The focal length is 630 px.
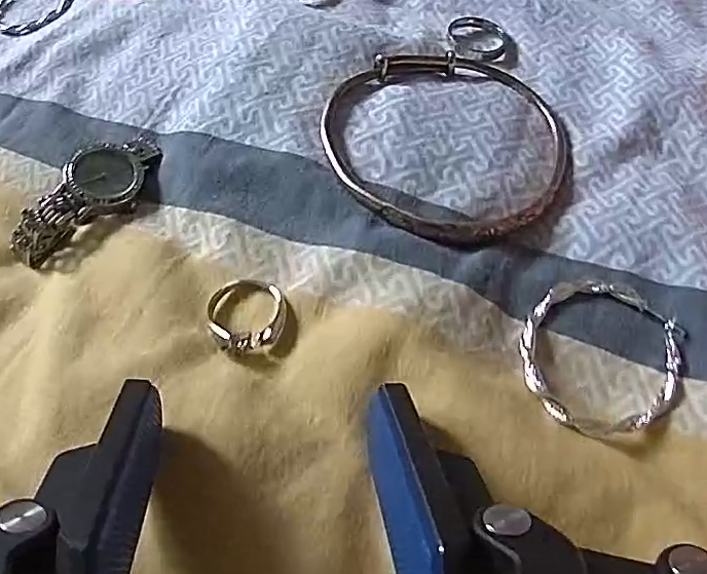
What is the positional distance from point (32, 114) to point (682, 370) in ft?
0.696

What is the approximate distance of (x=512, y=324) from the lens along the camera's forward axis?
13.9cm

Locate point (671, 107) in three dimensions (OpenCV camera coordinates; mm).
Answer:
(100, -53, 174)

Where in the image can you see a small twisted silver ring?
[32, 6]

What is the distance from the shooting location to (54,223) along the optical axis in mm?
162

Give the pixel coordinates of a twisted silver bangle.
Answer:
(602, 371)

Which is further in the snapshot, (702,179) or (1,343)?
(702,179)

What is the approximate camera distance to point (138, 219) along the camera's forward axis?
0.163m

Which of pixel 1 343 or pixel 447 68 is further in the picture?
pixel 447 68

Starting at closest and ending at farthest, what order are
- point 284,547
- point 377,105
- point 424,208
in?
point 284,547 → point 424,208 → point 377,105

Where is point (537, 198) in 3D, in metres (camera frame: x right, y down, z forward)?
(0.048, -0.022, 0.159)

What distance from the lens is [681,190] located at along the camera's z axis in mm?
158

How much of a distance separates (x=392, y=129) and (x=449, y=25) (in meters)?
0.057

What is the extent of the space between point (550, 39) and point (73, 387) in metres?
0.178

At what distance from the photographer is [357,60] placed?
7.44 inches

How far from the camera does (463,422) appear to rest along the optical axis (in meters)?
0.126

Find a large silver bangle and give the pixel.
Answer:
(444,162)

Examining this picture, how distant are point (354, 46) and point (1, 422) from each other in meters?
0.151

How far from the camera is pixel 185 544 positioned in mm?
111

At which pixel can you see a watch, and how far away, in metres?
[85,195], 0.166 metres

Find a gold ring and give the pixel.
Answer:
[247,320]

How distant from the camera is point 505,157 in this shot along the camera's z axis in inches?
6.55
